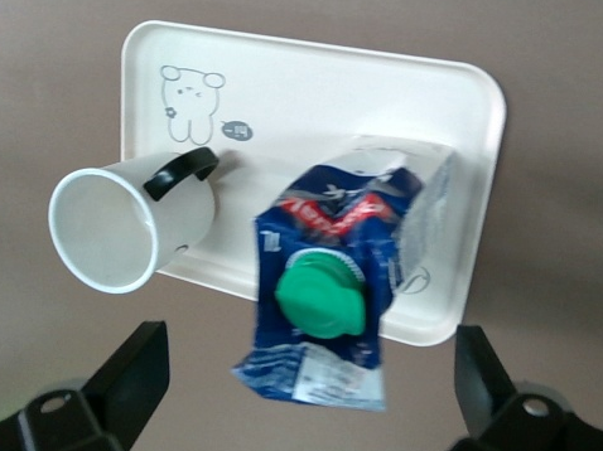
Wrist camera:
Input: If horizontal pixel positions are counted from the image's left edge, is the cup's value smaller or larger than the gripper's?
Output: smaller
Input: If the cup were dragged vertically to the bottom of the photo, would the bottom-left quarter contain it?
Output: yes
